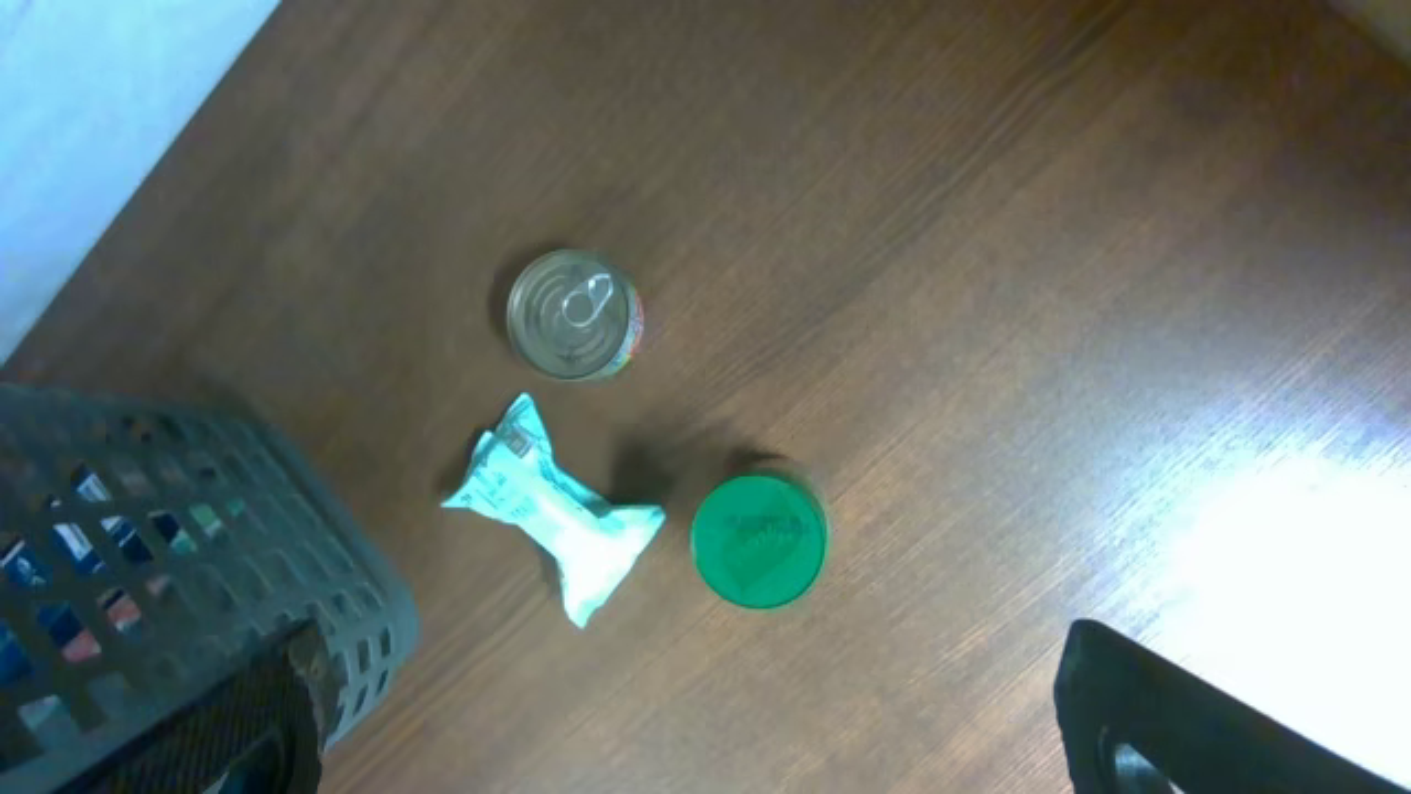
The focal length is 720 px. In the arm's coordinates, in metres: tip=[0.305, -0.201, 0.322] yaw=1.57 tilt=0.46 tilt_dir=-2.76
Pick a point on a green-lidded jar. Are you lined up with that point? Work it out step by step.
Green-lidded jar: pixel (761, 517)
Spot straight below the gripper: (807, 452)
Gap right in the image ≈ -0.018 m
Gap up in the image ≈ -0.025 m
Image right, in the arm's axes = (cos(yaw), sin(yaw)) = (cos(1.57), sin(1.57)) = (0.001, 1.000)
Image up, in the arm's axes = (-sin(yaw), cos(yaw)) = (-1.000, 0.001)
Move = gap right × image right + gap up × image up = -0.018 × (0.001, 1.000) + (-0.025) × (-1.000, 0.001) = (0.025, -0.018) m
Goal = tip + move = (0.305, -0.201) + (0.025, -0.018) = (0.330, -0.219) m
Length of the move = √(0.025² + (-0.018)²) = 0.031 m
Lined up (within 0.02 m)? 0.031 ≥ 0.02, so no
